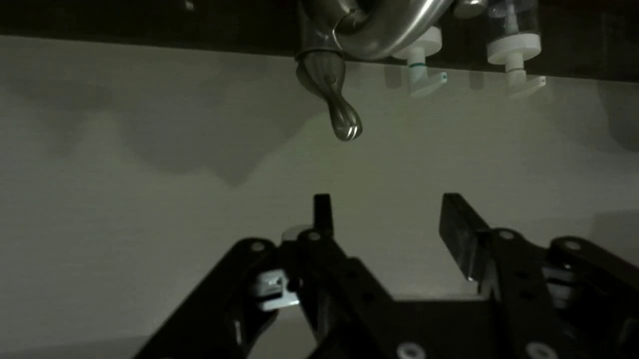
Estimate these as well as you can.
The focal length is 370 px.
Work out how far the spot at pixel (245, 164) is from the camera's viewpoint.
The depth is 440 millimeters.
Estimate how far from the lens the handle @ (333, 92) is.
Roughly 330 millimeters from the viewpoint.
How far is the spot at pixel (9, 251) from where the picture was taken?
The depth is 370 millimeters.
Figure out whether the spot at pixel (589, 181) or the spot at pixel (370, 284) is nearer the camera.
That would be the spot at pixel (370, 284).
Find the distance between the spot at pixel (428, 160) and the camera.
511 millimeters or so.
Which is farther from the spot the photo was taken from, the spot at pixel (461, 331) or the spot at pixel (100, 54)?
The spot at pixel (100, 54), it's more distant.
Based on this photo, what's the distance between the spot at pixel (461, 331) and the handle @ (333, 92)?
approx 271 millimeters
